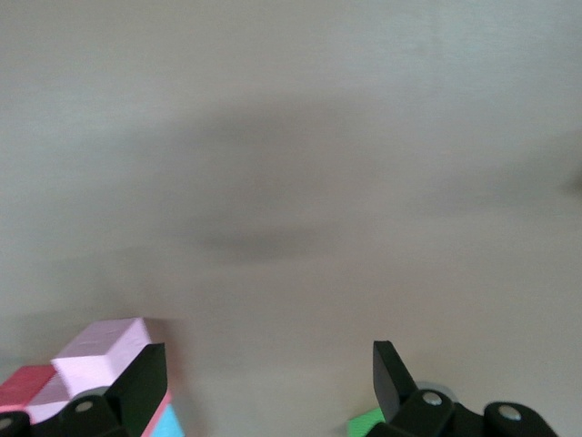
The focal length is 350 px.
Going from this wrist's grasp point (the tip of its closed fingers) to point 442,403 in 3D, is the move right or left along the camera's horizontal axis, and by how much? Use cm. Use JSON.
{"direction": "right", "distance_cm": 5.4}

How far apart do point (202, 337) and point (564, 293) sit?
14.29 inches

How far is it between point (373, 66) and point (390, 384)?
0.233 m

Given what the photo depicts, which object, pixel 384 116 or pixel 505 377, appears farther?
pixel 505 377

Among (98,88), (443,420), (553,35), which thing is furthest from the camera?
(98,88)

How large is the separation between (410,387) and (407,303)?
24.3cm

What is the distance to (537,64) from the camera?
0.845ft

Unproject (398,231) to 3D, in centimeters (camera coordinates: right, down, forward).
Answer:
(9.5, 1.1, 31.9)

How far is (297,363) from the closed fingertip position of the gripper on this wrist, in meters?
0.245

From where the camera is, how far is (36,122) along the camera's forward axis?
32.0 cm

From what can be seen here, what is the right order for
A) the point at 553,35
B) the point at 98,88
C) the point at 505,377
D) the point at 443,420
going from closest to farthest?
the point at 443,420, the point at 553,35, the point at 98,88, the point at 505,377

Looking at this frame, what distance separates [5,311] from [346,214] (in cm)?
41.2

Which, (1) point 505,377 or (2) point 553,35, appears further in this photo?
(1) point 505,377

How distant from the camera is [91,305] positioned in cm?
39.0

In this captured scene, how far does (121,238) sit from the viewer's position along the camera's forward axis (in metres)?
0.354

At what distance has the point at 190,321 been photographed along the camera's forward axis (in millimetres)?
383

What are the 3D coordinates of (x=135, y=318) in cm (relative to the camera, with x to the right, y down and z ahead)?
(-17.6, 10.9, 39.0)

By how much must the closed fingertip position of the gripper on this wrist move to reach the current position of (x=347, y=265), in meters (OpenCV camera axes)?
(0.063, -0.016, 0.173)

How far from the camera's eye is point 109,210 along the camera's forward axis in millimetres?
345

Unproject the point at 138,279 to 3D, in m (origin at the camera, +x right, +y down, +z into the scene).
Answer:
(-0.164, 0.063, 0.370)

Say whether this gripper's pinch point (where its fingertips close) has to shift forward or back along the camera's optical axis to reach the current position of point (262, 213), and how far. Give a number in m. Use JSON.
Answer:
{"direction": "forward", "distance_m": 0.163}

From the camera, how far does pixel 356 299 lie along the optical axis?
34.9 centimetres

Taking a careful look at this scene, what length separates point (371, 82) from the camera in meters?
0.275

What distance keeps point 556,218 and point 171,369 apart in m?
0.425

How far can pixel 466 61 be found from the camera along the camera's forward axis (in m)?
0.262

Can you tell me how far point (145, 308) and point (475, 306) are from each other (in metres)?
0.341

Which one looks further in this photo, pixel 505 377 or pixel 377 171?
pixel 505 377
